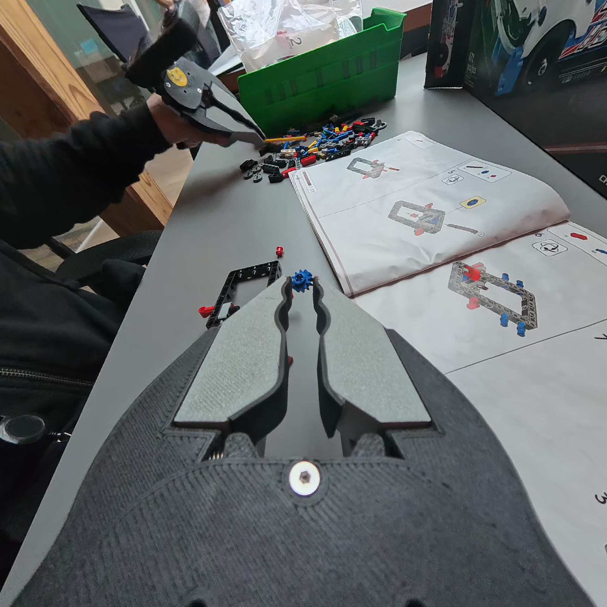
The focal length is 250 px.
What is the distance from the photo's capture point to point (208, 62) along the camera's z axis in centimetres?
92.4

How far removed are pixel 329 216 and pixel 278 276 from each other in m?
0.103

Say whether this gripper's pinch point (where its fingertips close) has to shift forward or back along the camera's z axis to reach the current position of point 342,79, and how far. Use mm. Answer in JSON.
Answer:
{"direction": "forward", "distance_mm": 292}

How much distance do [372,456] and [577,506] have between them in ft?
0.438

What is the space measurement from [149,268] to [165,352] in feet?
0.492

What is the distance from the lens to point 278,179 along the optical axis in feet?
1.262

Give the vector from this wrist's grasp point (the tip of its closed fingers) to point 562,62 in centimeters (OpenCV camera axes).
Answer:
(24.7, -21.5, 8.9)

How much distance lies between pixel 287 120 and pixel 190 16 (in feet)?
0.768

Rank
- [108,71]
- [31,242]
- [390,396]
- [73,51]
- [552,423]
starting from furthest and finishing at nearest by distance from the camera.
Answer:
[108,71] → [73,51] → [31,242] → [552,423] → [390,396]

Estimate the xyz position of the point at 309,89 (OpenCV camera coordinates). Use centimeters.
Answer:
(1.0, -37.8, 45.1)

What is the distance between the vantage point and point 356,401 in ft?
0.225

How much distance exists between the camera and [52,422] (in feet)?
0.731

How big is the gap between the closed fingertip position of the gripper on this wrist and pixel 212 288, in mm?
157

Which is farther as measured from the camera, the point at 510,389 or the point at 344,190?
the point at 344,190

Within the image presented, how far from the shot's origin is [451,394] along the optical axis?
7.1cm

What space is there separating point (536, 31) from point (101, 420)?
0.564 meters

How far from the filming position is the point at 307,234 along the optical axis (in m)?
0.292

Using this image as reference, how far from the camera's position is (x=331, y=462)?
0.052 metres

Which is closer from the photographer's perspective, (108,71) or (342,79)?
(342,79)

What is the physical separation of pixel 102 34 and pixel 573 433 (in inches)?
55.68

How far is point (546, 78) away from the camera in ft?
0.861

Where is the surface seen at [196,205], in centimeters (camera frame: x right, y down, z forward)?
(-17.3, -16.0, 41.3)

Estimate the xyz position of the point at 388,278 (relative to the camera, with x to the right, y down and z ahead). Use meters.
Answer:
(0.071, -0.021, 0.212)

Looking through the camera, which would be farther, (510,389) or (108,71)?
(108,71)

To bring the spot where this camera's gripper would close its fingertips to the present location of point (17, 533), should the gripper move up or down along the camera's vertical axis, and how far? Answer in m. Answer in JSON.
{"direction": "down", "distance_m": 0.195}

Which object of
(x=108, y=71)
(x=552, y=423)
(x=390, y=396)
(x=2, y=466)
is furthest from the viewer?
(x=108, y=71)

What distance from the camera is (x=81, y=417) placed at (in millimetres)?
217
